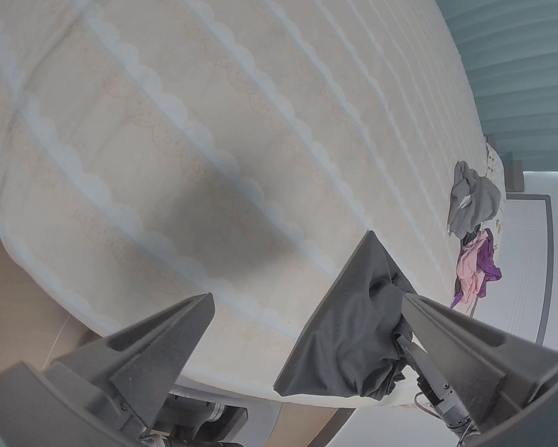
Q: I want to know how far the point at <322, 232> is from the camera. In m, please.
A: 0.208 meters
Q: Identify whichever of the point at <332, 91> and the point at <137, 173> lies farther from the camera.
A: the point at <332, 91>
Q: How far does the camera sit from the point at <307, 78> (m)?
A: 0.176 meters
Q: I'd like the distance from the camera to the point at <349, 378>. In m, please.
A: 0.239 meters
